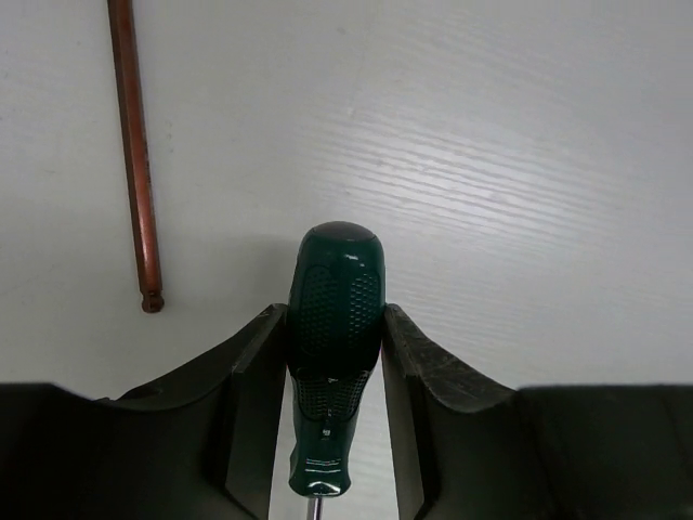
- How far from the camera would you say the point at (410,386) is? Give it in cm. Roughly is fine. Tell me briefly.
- Along the camera's viewing axis, the point at (410,386) is 8 cm out.
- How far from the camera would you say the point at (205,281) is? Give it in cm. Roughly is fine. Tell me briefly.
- Along the camera's viewing axis, the point at (205,281) is 18 cm out.
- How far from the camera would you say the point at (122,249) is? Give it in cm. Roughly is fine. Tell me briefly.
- Along the camera's viewing axis, the point at (122,249) is 17 cm out.
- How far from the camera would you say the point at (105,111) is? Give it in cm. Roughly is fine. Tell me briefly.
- Along the camera's viewing axis, the point at (105,111) is 17 cm out.
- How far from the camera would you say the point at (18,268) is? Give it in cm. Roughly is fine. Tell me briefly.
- Along the camera's viewing axis, the point at (18,268) is 17 cm out.
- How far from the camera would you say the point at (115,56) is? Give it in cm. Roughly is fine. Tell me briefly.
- Along the camera's viewing axis, the point at (115,56) is 16 cm out.
